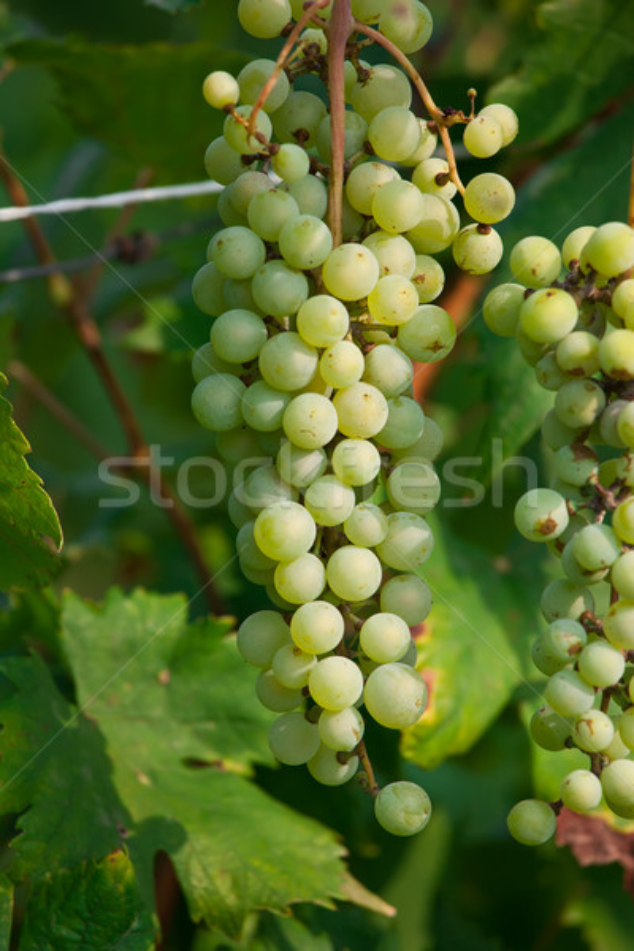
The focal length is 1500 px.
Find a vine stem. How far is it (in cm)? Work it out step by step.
Location: (423, 97)
Endpoints: (359, 21), (463, 194)
Size in the image = √((463 − 359)² + (194 − 21)²) = 202 px
Actual size ≈ 4.7 cm
Depth = focal length × actual size ÷ size in the image = 1500 × 4.7 ÷ 202 = 34.9 cm
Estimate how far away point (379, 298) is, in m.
0.349
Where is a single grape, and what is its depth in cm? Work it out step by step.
Location: (403, 809)
Endpoints: (374, 802), (430, 813)
Size in the image = √((430 − 374)² + (813 − 802)²) = 57 px
Actual size ≈ 1.3 cm
Depth = focal length × actual size ÷ size in the image = 1500 × 1.3 ÷ 57 = 34.2 cm
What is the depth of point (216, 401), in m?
0.359
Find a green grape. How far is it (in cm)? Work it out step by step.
Location: (395, 696)
Endpoints: (381, 666), (411, 725)
Size in the image = √((411 − 381)² + (725 − 666)²) = 66 px
Actual size ≈ 1.5 cm
Depth = focal length × actual size ÷ size in the image = 1500 × 1.5 ÷ 66 = 34.1 cm
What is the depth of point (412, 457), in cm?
36.8
